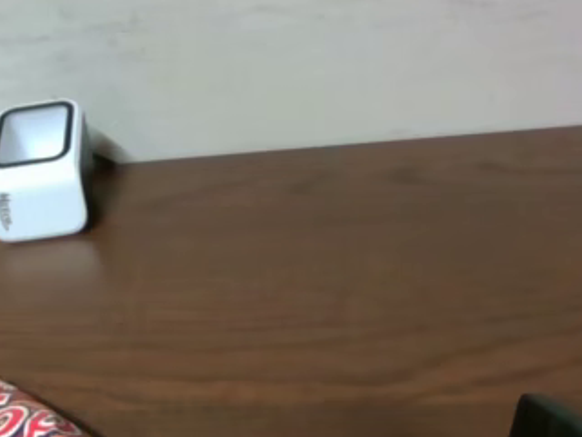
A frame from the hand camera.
the point at [446, 403]/the point at [193, 26] closer to camera:
the point at [446, 403]
the point at [73, 207] observed depth:
458 millimetres
depth to the point at [564, 124]:
584 millimetres
closer: the point at [98, 334] or the point at [115, 233]:
the point at [98, 334]
